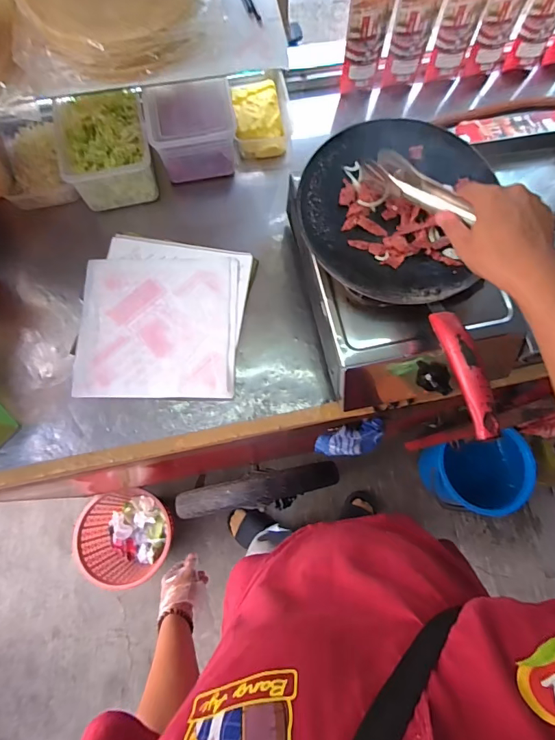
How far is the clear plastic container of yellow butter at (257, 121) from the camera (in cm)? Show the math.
Opposite edges: (265, 73), (276, 159)
Physical span ≈ 16.8 cm
Apparent span = √((276 − 265)² + (159 − 73)²) = 87 px
Focal length ≈ 400 px
Distance from the camera = focal length × physical span ÷ apparent span = 400 × 16.8 ÷ 87 = 77.2 cm
